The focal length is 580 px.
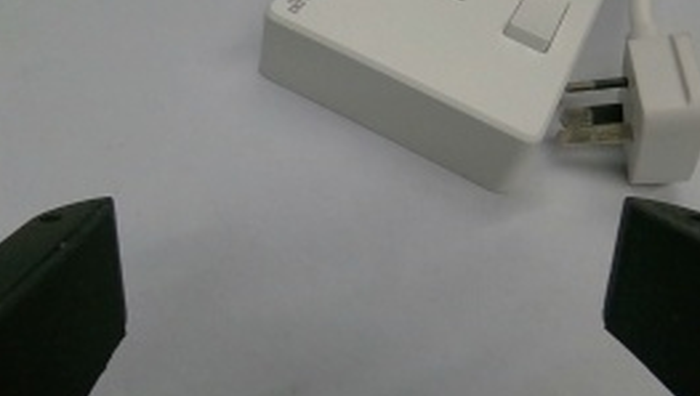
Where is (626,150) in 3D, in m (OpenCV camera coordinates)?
(0.085, -0.014, 0.181)

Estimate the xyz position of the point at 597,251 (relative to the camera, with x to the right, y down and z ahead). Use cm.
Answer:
(7.1, 1.6, 16.9)

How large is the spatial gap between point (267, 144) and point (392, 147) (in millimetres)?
38

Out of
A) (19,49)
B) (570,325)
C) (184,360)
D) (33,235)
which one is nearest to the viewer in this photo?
(33,235)

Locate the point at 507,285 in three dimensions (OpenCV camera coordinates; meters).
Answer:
(0.042, 0.024, 0.158)

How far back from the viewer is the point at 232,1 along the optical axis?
202 millimetres

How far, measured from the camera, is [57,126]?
16.3cm

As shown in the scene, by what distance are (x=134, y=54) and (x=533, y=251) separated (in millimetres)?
136

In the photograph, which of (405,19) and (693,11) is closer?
(405,19)

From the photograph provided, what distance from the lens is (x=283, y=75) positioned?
180 millimetres

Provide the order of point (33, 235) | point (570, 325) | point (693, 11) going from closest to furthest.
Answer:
point (33, 235), point (570, 325), point (693, 11)

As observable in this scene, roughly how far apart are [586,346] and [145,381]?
4.38 inches

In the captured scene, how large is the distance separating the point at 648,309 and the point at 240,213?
0.102 meters

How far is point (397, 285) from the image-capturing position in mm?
153

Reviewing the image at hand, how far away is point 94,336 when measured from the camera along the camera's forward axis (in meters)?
0.083

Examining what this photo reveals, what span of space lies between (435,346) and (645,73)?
3.85 inches

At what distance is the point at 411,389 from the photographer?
0.138 meters

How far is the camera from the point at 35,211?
147 millimetres

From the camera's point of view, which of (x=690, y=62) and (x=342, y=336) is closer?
(x=342, y=336)

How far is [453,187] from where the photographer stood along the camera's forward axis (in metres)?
0.173

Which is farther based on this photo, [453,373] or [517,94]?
[517,94]

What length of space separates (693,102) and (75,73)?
17.6 cm

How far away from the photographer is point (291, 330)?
14.1 centimetres
